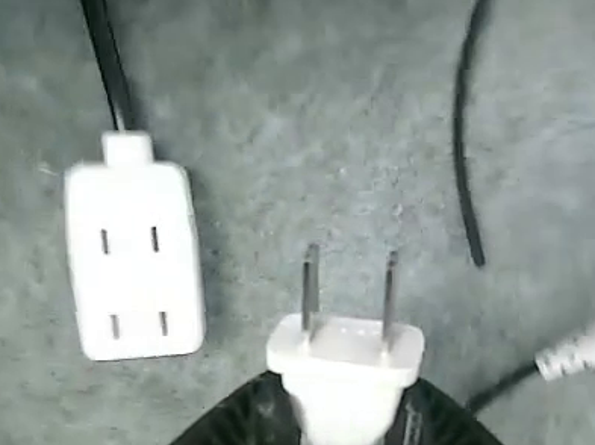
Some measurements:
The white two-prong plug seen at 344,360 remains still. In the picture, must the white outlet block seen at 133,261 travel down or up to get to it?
down
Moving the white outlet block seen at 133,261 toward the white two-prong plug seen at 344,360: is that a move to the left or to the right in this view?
right
